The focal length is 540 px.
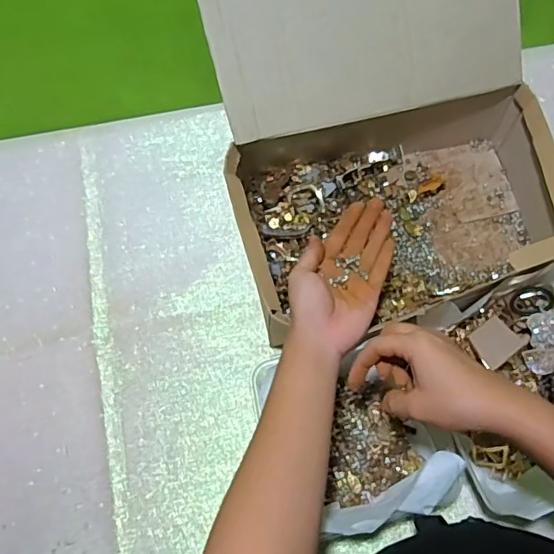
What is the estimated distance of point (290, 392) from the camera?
0.416 m

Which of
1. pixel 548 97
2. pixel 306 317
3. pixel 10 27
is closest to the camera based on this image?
pixel 306 317

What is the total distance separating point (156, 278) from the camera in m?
0.632

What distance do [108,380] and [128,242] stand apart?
16.2 centimetres

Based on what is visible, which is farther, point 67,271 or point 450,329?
point 67,271

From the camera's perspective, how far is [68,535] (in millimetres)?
535

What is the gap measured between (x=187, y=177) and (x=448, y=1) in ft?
1.156

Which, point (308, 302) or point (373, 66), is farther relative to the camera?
point (373, 66)

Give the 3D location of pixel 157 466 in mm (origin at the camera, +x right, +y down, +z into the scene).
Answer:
(-114, 185, 551)

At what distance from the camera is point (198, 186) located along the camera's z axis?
2.208 feet

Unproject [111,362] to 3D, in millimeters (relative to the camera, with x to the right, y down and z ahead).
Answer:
(-170, 90, 596)

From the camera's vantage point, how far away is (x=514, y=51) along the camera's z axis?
1.776 feet

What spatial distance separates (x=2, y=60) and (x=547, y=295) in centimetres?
62.3

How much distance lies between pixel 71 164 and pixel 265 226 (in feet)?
0.879

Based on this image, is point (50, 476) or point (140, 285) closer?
point (50, 476)

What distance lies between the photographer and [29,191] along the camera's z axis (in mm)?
691

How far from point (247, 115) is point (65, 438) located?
1.208 feet

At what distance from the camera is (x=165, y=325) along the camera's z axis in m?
0.605

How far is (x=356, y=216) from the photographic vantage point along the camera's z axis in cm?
49.6

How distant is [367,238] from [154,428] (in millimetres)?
285

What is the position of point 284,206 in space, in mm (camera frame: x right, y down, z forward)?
(11, -77, 606)

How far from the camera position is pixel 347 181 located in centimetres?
62.3

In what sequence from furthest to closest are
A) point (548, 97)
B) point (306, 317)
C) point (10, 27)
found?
point (548, 97)
point (10, 27)
point (306, 317)
